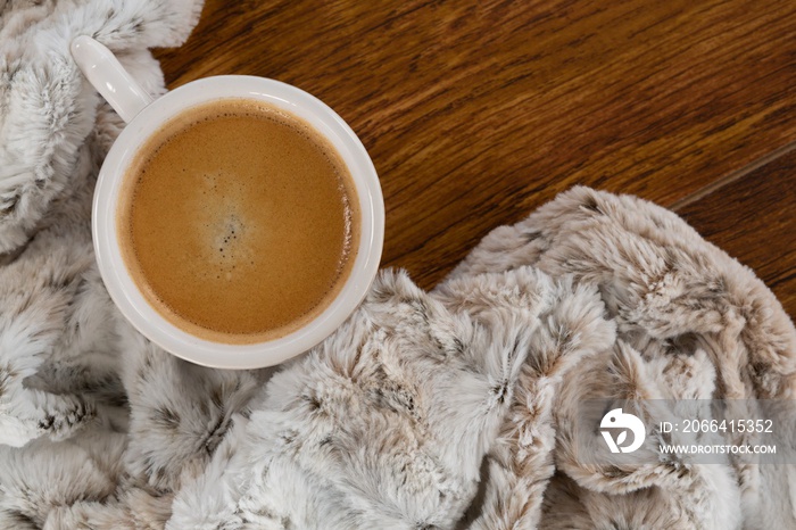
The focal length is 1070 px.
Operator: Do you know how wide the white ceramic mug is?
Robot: Around 89 mm, I'd say.
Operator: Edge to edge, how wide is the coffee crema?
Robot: My estimate is 76 mm.
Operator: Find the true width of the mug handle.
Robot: 10 mm, roughly.
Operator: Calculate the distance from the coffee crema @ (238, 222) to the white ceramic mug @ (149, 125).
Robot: That's roughly 41 mm.
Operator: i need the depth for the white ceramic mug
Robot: Around 332 mm.
